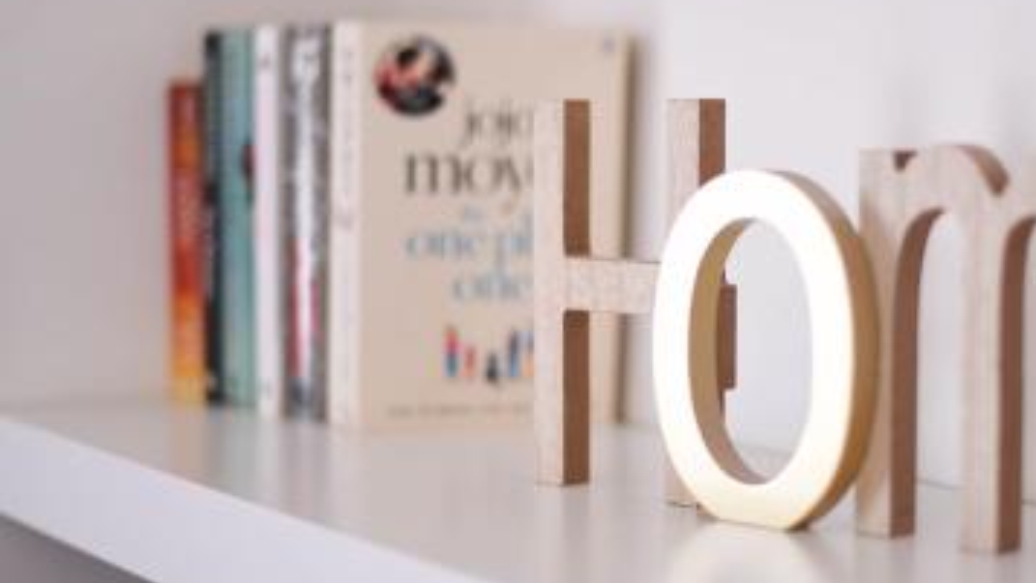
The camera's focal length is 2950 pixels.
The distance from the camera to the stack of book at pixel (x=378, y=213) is 144.5 centimetres.
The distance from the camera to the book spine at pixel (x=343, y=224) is 145.3 centimetres.
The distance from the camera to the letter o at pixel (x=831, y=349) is 118.5 centimetres.
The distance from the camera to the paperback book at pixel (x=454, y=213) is 146.0 centimetres.
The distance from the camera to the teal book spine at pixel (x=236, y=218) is 151.9 centimetres.
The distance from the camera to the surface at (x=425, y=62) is 144.8 centimetres.
